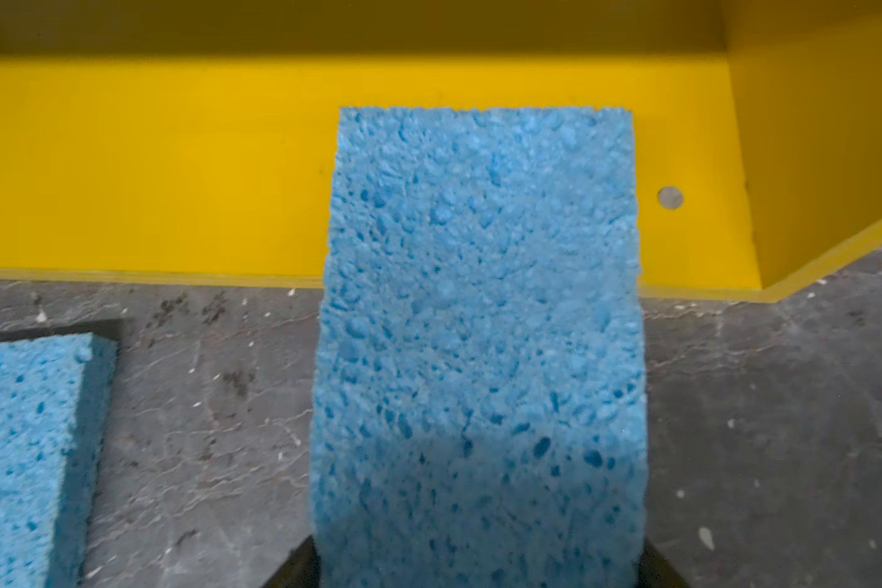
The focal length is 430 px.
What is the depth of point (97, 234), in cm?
17.7
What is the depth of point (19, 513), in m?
0.144
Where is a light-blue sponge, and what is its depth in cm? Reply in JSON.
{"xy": [481, 433], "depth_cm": 8.6}
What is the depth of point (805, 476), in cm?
15.0
